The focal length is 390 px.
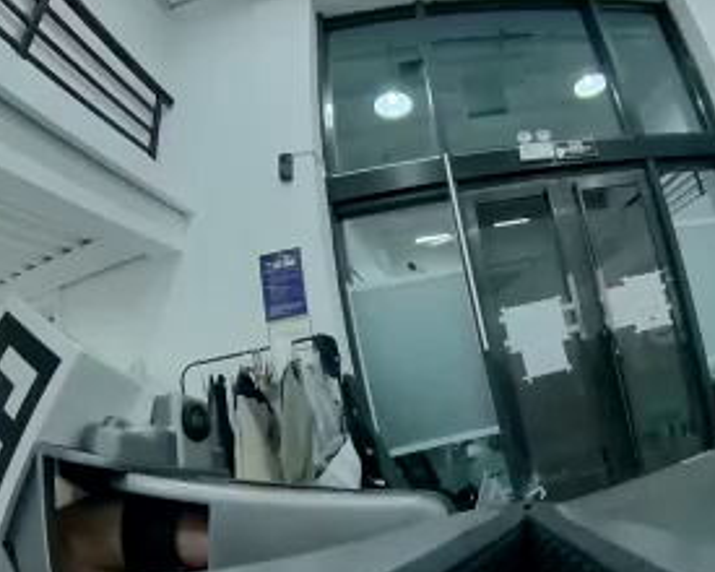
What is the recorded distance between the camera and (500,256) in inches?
109.40

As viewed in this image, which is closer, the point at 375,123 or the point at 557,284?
the point at 557,284

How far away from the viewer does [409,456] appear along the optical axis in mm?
2807

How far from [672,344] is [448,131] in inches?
100.02

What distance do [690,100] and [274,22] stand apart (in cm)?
390.7

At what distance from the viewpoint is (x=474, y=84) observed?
3.187 meters

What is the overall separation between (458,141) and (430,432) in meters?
2.298

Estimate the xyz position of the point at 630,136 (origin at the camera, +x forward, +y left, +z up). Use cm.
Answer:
(261.3, -214.0, 132.7)

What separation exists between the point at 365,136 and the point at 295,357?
1.922 metres

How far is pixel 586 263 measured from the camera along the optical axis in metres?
2.587

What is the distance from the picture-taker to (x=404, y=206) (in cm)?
303.0

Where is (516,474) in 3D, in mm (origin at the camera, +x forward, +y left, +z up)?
(2456, -1041, -1361)

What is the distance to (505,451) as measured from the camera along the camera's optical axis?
8.271 feet

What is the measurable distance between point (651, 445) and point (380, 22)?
4.493m

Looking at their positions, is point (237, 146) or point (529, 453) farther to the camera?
point (237, 146)

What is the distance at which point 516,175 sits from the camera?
2.785 metres

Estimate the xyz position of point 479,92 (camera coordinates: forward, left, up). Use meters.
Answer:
(3.159, -0.947, 1.711)

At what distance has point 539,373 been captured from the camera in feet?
8.418

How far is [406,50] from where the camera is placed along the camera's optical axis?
11.215 feet

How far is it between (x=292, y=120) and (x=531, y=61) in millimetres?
2160
